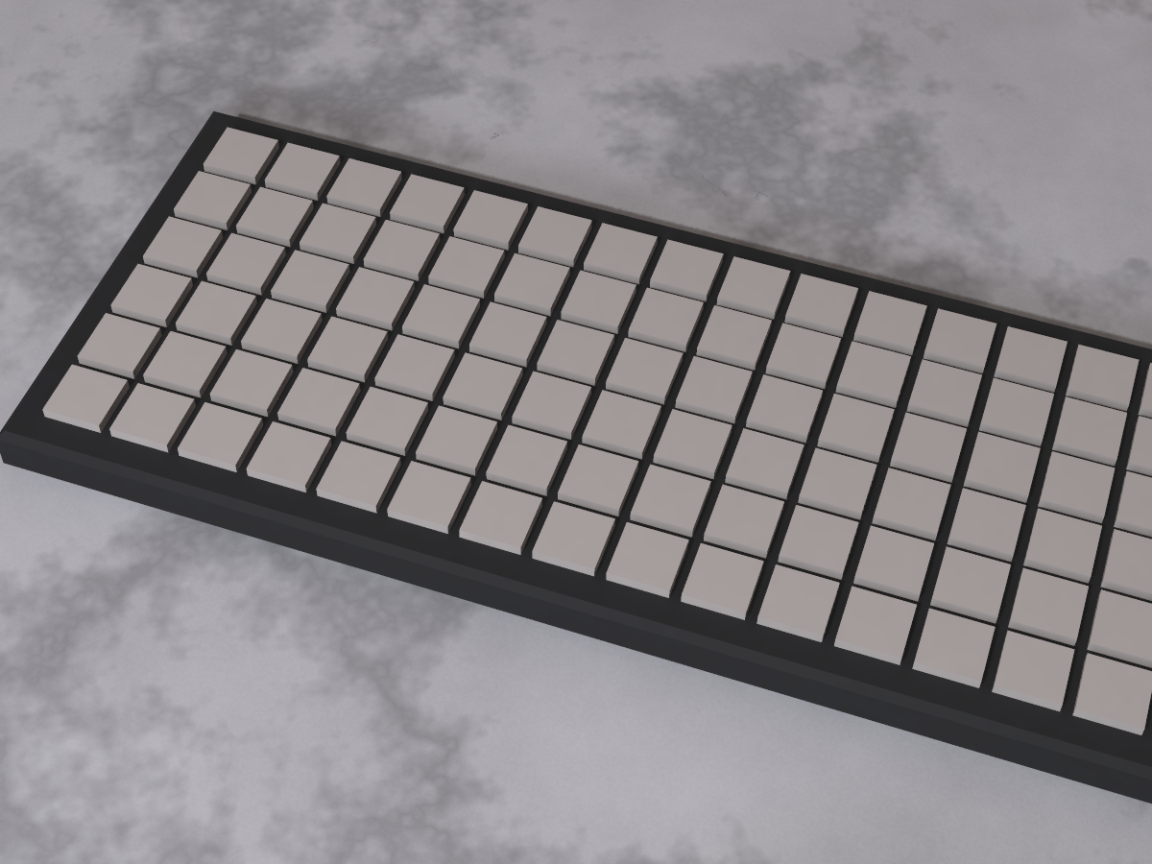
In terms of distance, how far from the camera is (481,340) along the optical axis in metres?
0.533

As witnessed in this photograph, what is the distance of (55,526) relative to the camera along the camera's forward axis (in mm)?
515

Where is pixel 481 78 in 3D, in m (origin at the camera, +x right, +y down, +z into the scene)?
(-0.029, -0.109, 0.622)

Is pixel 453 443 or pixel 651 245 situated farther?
pixel 651 245

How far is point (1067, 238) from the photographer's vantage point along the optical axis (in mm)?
583

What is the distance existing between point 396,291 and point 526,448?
0.211ft

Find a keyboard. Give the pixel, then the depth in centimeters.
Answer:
[632, 440], 51.3 centimeters

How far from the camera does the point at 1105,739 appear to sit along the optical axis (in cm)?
46.5

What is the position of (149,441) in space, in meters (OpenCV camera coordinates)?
(-0.108, 0.002, 0.512)

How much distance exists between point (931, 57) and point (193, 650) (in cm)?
30.0

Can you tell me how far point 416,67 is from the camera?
24.59 inches

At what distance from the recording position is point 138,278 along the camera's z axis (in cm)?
54.5

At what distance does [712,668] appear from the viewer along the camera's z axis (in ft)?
1.596

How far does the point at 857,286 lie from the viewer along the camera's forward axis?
0.551 m

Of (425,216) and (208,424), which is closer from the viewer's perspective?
(208,424)

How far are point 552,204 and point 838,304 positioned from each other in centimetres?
8.7

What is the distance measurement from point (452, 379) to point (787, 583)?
0.104 meters

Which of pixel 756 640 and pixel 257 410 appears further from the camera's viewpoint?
pixel 257 410
